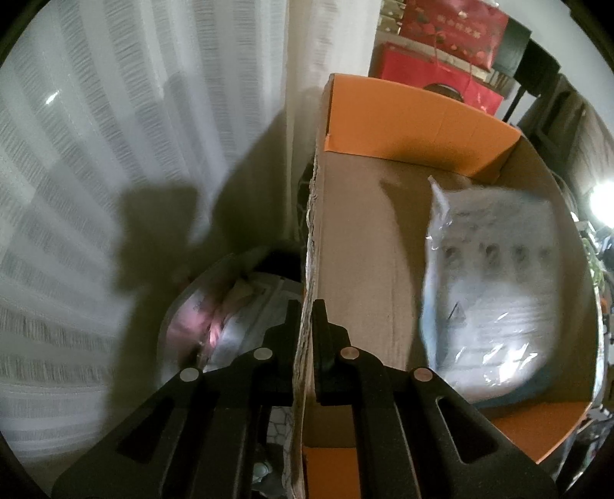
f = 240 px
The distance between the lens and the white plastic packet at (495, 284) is 0.142 meters.
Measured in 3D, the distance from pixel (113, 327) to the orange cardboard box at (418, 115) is 0.394 meters.
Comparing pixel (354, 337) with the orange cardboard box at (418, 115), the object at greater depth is the orange cardboard box at (418, 115).
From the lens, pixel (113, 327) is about 0.189 meters away.
